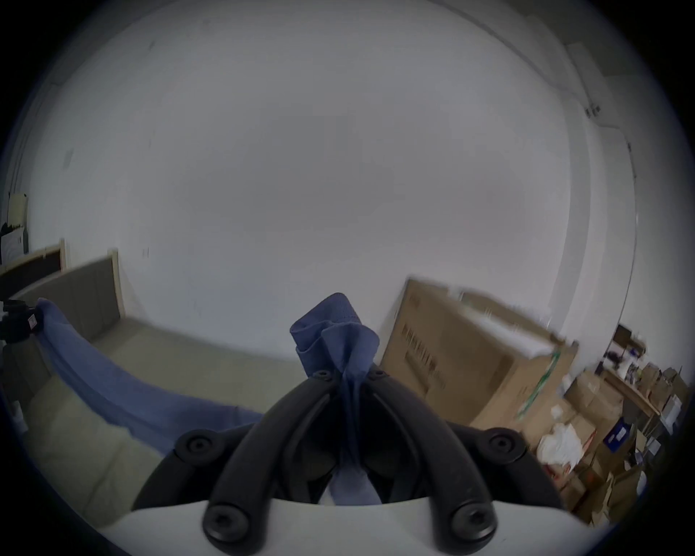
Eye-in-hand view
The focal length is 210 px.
**depth from camera for the spot at pixel <340, 108>
Report lengths in meters. Round it. Reply in plain English.**
Depth: 0.64 m.

**From the viewpoint of this shot, is the spot at pixel <303, 276> under 0.4 m away?**
No.

**From where this photo was taken, how far away is the spot at pixel <254, 335>? Report lengths in meters. Round it. Reply in plain English.**
The spot at pixel <254, 335> sits about 0.87 m away.

**what is distance of the spot at pixel <227, 155> to the camera
Report lengths in meters. Round it. Reply in plain English.**
0.64 m.

**distance from camera to the spot at pixel <397, 245>? Report lengths in meters. Round it. Reply in plain English.**
Somewhere near 0.84 m.

